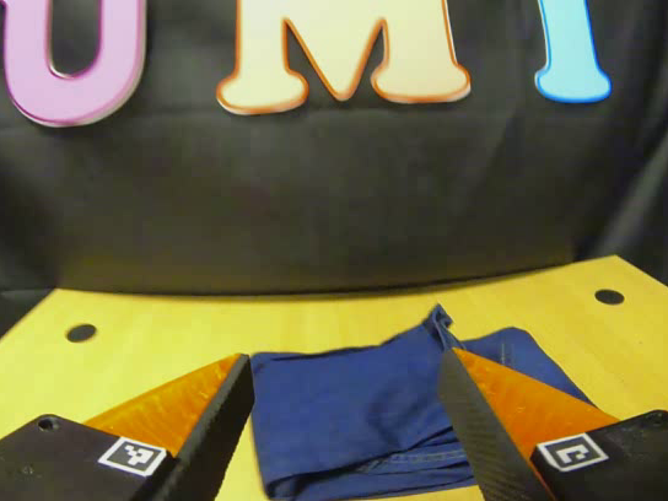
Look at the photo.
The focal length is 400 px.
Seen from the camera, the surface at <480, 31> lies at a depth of 44cm.
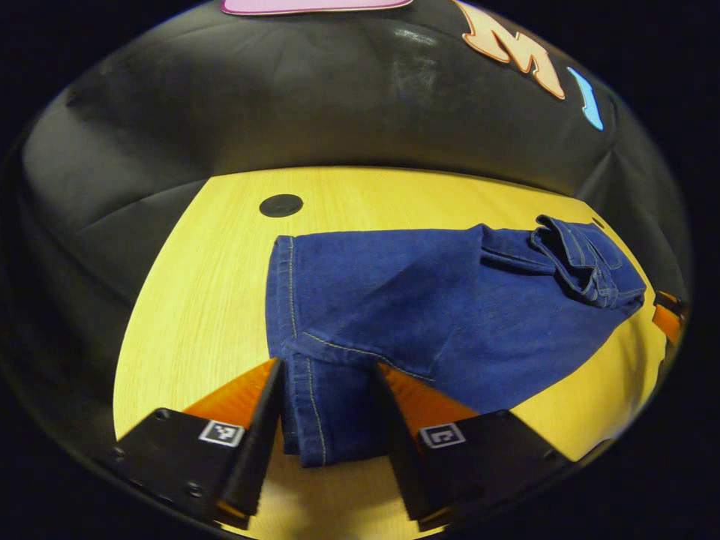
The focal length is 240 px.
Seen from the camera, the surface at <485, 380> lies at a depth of 12cm.
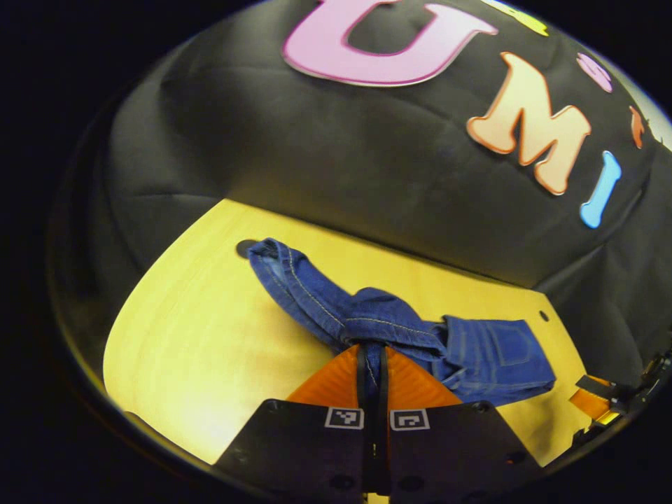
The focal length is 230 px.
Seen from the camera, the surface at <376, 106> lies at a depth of 27cm.
